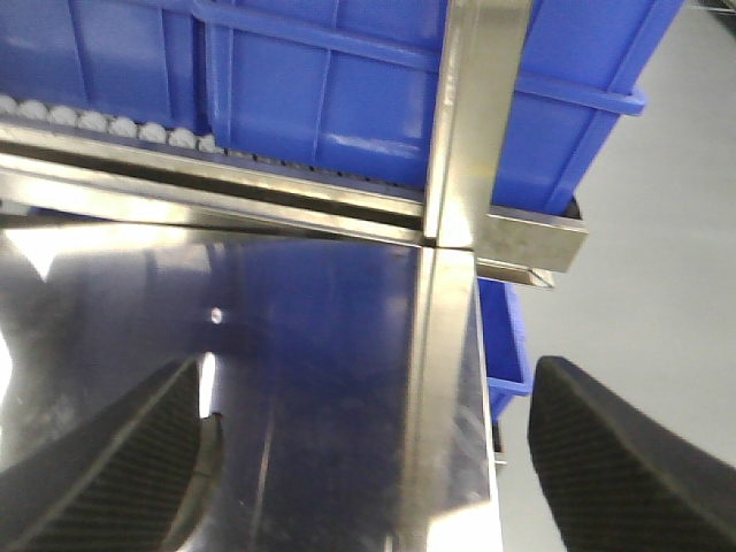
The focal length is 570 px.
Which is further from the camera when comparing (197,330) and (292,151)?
(292,151)

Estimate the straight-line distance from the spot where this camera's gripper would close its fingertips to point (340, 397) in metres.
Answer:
0.365

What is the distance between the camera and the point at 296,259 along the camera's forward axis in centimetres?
59.9

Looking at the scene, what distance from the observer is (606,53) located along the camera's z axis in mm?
582

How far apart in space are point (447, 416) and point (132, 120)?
540 mm

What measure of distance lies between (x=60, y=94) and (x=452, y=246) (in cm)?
51.4

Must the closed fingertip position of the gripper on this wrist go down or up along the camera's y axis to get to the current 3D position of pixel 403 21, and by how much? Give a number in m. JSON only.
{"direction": "up", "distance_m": 0.266}

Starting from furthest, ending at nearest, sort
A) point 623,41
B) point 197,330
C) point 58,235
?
point 58,235 → point 623,41 → point 197,330

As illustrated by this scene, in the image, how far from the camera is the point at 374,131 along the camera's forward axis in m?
0.660

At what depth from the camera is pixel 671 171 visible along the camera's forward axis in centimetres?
196.3

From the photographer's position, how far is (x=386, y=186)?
0.673m

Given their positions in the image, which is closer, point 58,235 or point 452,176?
point 452,176

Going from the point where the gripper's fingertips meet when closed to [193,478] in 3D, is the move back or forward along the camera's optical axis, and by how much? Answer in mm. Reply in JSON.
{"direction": "forward", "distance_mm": 298}

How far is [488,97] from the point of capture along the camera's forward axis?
1.690 feet

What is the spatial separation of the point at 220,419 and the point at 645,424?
412mm

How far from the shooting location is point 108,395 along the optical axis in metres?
0.470

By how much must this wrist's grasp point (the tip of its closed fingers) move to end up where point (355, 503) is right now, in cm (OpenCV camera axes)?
(-0.8, 14.5, 28.9)

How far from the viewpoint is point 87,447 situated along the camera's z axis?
0.272 feet

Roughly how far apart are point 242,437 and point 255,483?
40 mm

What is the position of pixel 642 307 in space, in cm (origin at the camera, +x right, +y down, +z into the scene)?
(73.1, 13.3, 153.2)

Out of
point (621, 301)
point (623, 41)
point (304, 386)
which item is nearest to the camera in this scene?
point (304, 386)

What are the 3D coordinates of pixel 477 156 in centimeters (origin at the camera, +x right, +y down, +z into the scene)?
(10.7, -9.8, 55.6)

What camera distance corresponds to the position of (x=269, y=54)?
60.8cm

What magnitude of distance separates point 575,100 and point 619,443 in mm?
580

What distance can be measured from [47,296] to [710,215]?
6.112 ft

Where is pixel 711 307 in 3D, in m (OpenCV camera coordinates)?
(0.916, 0.133, 1.537)

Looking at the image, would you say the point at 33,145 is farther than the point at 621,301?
No
